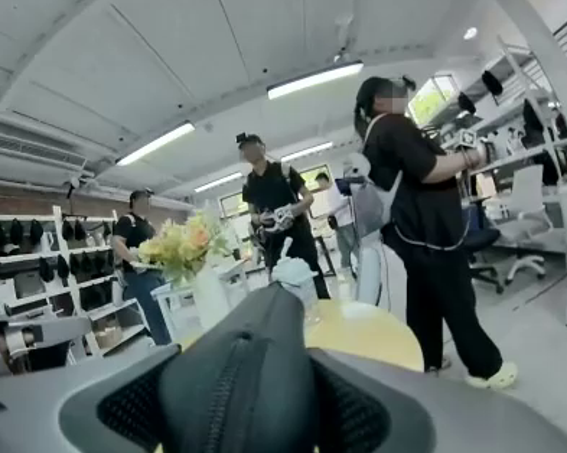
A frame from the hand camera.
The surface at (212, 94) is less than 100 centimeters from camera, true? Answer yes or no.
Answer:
no
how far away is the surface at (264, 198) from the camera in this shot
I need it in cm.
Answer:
163.1 centimeters
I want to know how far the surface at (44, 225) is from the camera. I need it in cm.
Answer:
161.2 centimeters
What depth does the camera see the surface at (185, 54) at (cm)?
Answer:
176.1 centimeters
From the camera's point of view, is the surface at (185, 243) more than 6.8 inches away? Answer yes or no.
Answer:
yes
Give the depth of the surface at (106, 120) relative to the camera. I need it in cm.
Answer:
205.1 centimeters
